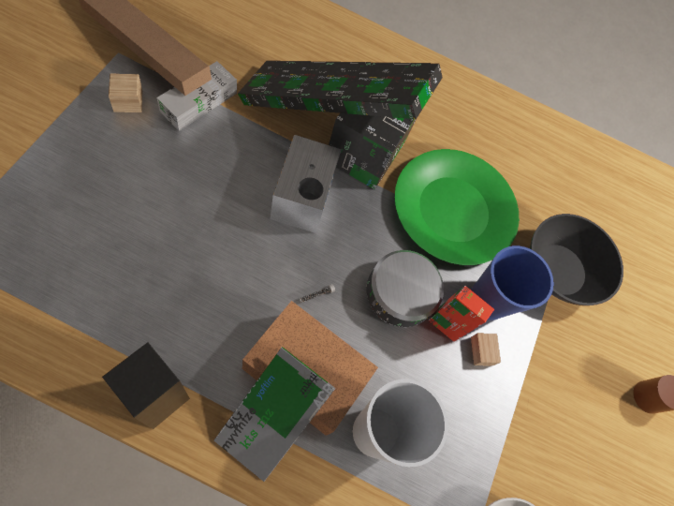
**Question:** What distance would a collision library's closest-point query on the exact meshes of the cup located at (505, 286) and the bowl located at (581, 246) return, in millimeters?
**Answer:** around 20 millimeters

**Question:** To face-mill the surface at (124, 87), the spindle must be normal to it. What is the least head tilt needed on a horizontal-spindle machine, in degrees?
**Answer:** around 90 degrees

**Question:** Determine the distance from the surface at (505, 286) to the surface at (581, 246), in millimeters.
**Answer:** around 128 millimeters

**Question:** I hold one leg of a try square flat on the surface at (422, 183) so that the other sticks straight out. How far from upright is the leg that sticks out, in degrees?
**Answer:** around 24 degrees

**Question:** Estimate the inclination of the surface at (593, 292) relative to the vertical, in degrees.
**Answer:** around 34 degrees

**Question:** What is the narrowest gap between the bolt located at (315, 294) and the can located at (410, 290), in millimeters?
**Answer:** around 37 millimeters

